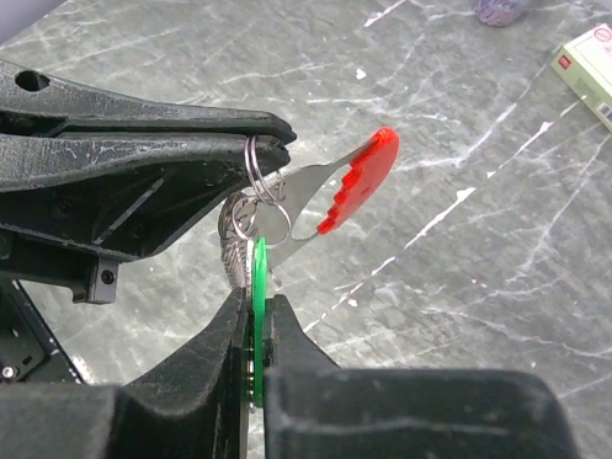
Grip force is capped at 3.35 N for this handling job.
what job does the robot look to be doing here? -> handling a small item on metal rings
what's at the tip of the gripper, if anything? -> a metal chain with rings
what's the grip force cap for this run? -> The grip force is capped at 3.35 N.
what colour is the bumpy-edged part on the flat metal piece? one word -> red
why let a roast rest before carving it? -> so it keeps its juices
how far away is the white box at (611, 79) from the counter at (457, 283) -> Around 26.2 centimetres.
